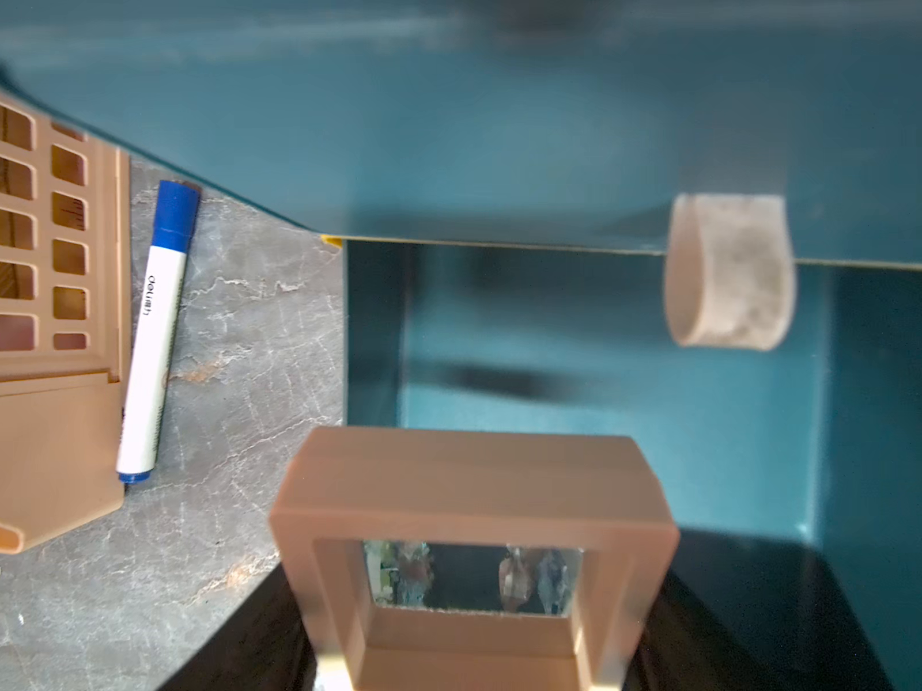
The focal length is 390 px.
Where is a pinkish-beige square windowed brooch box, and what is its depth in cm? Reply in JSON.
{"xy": [418, 514], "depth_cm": 6.3}
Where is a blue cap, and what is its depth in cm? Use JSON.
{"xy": [176, 209], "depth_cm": 19.5}
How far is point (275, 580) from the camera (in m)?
0.07
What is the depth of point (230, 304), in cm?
20.4
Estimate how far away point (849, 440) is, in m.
0.14
